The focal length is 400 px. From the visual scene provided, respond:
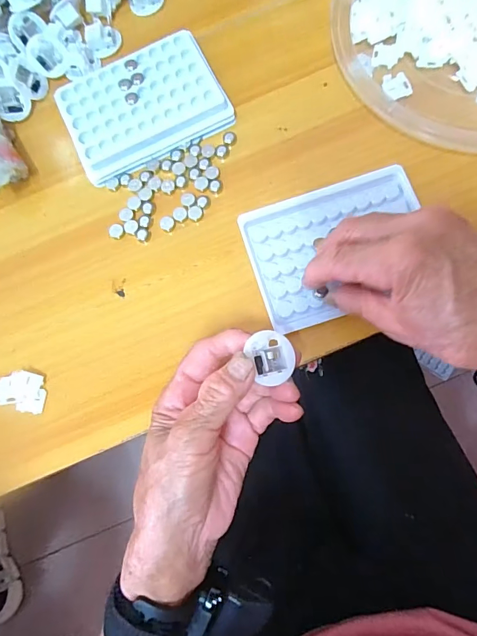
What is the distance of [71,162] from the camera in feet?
1.112

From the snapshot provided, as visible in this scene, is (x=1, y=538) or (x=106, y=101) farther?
(x=1, y=538)

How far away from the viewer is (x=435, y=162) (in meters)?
0.306

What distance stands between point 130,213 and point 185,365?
13.8 cm

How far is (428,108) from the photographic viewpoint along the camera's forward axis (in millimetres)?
316

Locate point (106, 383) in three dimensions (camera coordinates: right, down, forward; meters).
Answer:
(-0.096, 0.048, 0.295)

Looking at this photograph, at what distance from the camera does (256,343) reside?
24.6cm

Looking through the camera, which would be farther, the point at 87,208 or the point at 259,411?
the point at 87,208

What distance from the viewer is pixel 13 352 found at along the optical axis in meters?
0.307

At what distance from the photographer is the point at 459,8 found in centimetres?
30.7

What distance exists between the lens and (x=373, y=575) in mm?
350

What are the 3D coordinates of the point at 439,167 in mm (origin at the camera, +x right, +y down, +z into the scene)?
(152, -114, 306)

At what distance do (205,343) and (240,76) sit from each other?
0.228 metres

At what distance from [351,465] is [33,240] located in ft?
1.124

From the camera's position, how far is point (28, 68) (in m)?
0.335

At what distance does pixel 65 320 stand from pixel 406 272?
0.242m

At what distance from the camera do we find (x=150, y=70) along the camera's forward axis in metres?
0.324

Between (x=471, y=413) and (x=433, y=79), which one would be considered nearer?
(x=433, y=79)

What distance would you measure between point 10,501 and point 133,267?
662 mm

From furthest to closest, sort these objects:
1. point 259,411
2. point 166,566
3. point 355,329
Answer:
point 355,329
point 259,411
point 166,566

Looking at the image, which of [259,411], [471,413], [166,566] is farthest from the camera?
[471,413]

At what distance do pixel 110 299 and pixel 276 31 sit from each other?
0.261m

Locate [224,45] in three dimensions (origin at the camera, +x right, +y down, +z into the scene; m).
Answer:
(-0.012, -0.227, 0.337)
